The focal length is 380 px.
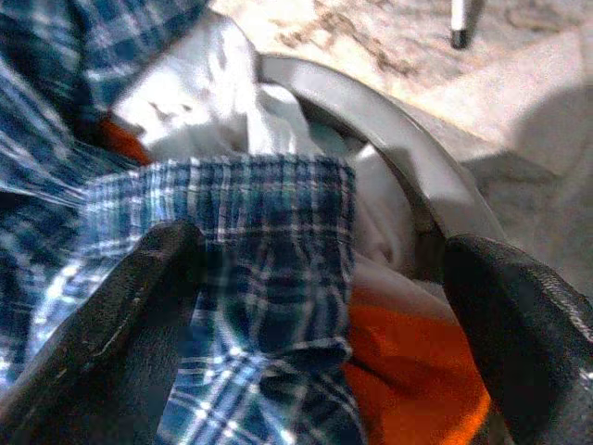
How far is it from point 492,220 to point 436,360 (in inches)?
2.97

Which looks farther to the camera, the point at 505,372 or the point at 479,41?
the point at 479,41

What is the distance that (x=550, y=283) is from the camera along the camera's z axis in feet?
0.23

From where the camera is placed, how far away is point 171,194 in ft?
0.36

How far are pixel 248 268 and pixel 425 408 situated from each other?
58mm

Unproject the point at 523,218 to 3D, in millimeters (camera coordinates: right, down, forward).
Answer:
(385, -5, 625)

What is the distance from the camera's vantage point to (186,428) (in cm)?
9.4

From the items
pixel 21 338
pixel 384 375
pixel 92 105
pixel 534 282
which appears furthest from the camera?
pixel 92 105

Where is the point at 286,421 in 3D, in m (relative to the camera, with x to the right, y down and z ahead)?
(-0.002, 0.045, 0.084)

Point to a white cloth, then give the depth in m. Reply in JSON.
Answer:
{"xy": [213, 103], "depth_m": 0.169}

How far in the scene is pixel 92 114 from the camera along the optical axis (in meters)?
0.16

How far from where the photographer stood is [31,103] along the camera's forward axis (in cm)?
13.7

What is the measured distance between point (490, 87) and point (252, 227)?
711 millimetres

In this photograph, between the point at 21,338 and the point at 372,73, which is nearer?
the point at 21,338

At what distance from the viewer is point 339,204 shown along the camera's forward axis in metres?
0.11

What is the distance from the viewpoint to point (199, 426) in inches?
3.66

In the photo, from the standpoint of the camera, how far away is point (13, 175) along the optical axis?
5.45 inches

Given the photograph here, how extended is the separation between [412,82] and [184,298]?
77.0 cm
